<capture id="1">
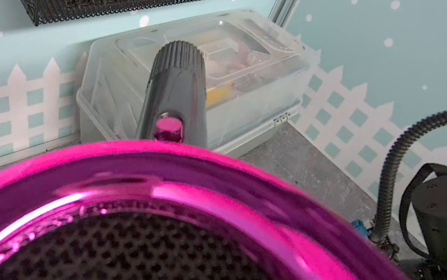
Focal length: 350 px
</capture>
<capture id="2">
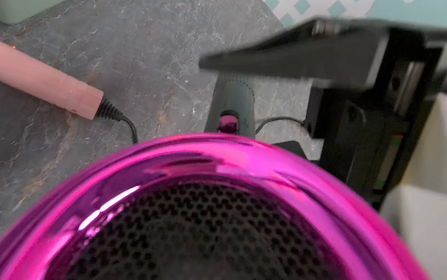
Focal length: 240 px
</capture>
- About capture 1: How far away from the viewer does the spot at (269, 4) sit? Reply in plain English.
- The spot at (269, 4) appears at a camera distance of 86.5 cm.
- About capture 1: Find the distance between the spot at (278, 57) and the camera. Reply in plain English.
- Measured from the camera, the spot at (278, 57) is 64.8 cm away.
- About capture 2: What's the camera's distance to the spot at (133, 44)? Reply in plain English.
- In camera coordinates, the spot at (133, 44) has a depth of 33.7 cm.
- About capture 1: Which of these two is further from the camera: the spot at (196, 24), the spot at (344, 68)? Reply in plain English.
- In terms of distance to the camera, between the spot at (196, 24) and the spot at (344, 68) the larger belongs to the spot at (344, 68).
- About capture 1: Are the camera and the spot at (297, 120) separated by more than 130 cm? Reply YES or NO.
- NO
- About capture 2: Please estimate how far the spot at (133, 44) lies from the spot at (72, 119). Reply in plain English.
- Going straight from the spot at (133, 44) to the spot at (72, 119) covers 14.0 cm.
